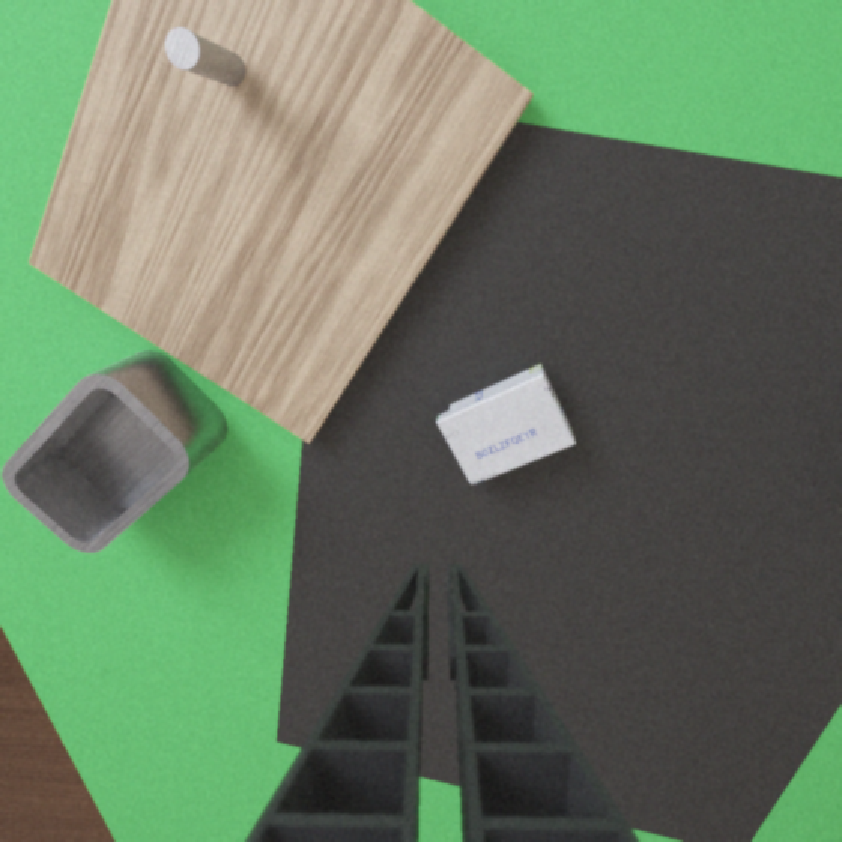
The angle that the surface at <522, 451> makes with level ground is 0 degrees.
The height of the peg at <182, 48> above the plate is 0.038 m.
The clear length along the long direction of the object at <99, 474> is 0.087 m.
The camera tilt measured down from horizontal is 66 degrees.
